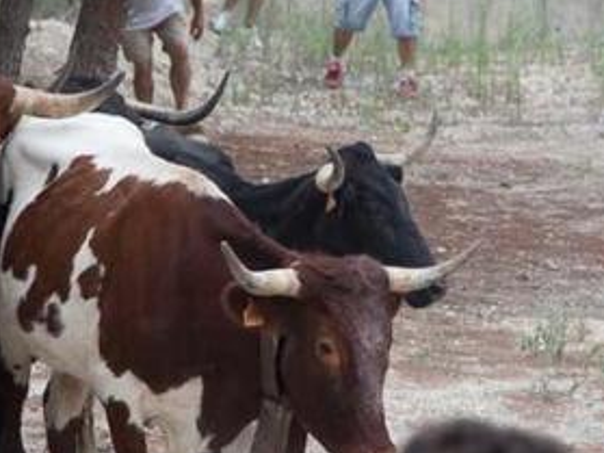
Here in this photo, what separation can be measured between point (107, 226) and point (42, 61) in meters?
10.7

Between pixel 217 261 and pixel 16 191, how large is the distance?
1034mm

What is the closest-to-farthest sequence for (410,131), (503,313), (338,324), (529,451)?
(529,451)
(338,324)
(503,313)
(410,131)

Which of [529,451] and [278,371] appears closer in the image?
[529,451]

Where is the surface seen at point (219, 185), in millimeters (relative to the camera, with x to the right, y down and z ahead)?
(-290, -145, 10933)

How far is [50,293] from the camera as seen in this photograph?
9.93m

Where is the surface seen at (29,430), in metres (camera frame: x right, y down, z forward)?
(-1.07, 0.80, 12.21)

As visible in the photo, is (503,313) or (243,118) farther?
(243,118)

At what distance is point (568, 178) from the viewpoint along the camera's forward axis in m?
18.4

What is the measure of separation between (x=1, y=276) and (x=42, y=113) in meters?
0.61

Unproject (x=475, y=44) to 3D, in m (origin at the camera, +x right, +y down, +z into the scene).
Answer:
(1.30, -1.36, 23.28)

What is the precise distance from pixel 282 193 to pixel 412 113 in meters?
10.0

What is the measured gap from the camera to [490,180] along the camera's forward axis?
18.1 meters

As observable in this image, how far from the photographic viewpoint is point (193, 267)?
31.6ft

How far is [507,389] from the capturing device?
1288 centimetres

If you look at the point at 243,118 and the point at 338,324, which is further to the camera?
the point at 243,118

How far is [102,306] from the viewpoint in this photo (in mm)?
9744

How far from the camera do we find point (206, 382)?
954 centimetres

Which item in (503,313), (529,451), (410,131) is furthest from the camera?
(410,131)

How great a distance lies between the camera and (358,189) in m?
10.4

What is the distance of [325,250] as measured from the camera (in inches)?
410

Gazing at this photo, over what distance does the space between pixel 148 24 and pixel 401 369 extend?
5210 mm

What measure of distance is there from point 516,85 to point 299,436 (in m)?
11.7
